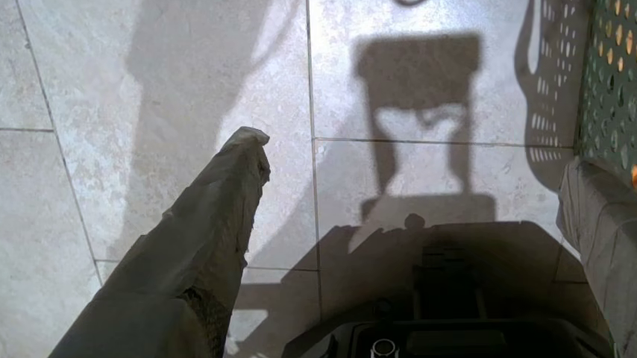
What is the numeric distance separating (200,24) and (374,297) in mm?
475

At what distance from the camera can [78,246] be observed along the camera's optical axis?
810 millimetres

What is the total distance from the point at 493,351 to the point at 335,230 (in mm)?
319

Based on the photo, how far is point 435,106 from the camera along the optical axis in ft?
2.123

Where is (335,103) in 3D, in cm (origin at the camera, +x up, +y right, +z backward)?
(10.3, 2.3, -66.3)

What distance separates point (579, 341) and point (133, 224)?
2.096 ft

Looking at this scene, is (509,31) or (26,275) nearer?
(509,31)

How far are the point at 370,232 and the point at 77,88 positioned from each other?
1.488 feet

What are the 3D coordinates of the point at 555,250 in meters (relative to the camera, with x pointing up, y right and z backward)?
(-0.107, 0.356, -0.698)

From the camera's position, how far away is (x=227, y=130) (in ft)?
2.274

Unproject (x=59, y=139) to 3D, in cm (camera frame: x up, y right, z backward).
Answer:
(5.6, -36.9, -73.7)

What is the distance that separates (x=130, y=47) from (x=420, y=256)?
498 millimetres

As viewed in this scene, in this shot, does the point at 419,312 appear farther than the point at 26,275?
No

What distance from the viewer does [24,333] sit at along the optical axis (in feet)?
2.949

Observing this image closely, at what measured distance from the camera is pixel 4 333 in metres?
0.905

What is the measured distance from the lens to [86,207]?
0.777m

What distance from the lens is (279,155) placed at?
70.2cm

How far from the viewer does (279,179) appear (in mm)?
714

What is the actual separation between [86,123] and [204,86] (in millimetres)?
183

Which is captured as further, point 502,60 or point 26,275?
point 26,275

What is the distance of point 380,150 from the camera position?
68.2cm
